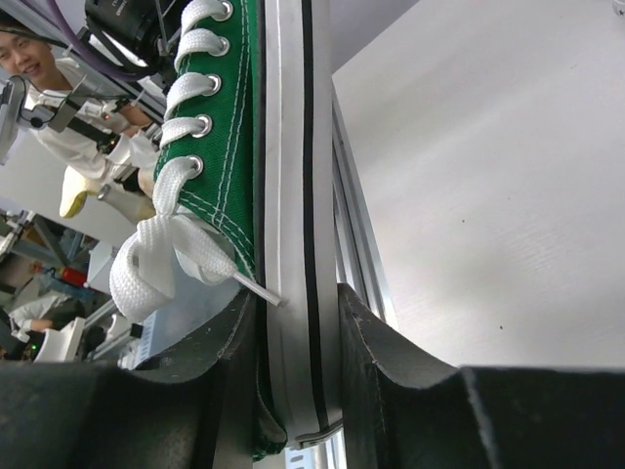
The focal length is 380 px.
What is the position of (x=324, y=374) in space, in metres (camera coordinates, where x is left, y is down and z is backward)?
(-0.004, 0.042, -0.117)

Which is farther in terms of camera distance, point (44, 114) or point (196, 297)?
point (44, 114)

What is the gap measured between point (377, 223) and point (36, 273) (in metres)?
4.295

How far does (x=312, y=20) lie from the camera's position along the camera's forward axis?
0.439ft

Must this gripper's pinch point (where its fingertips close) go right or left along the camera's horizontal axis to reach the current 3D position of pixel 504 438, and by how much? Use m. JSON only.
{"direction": "right", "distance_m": 0.019}

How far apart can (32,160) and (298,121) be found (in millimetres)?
2514

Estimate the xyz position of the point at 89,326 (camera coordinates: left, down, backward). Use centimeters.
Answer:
(55.4, 22.1, -94.1)

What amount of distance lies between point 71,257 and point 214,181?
157.59 inches

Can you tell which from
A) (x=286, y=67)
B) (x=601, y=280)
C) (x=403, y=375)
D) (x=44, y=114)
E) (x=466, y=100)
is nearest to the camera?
(x=403, y=375)

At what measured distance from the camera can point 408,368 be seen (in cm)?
7.0

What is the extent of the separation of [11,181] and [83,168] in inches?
33.95

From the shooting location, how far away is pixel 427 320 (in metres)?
0.385

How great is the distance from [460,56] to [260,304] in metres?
0.537

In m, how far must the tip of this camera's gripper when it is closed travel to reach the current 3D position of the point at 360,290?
0.321

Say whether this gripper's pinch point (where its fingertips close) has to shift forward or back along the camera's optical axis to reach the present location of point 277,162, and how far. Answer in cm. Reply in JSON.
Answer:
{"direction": "back", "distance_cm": 2.1}

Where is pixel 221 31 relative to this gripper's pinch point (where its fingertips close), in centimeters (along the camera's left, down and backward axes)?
(3.5, -10.9, -1.4)

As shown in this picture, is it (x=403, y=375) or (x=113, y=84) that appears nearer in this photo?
(x=403, y=375)

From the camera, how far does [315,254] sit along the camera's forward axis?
12.3 centimetres

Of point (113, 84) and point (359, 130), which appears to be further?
point (113, 84)

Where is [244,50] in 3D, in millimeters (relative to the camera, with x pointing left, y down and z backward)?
(28, -77, -156)

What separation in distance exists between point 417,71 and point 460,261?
0.332 metres

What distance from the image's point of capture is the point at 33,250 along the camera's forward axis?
3380 mm

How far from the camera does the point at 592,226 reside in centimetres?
32.2

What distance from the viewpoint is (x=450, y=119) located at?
19.14 inches

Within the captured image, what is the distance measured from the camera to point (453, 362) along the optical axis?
34.9 centimetres

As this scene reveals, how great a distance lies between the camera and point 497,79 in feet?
1.521

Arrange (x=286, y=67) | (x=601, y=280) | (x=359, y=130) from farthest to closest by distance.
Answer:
(x=359, y=130)
(x=601, y=280)
(x=286, y=67)
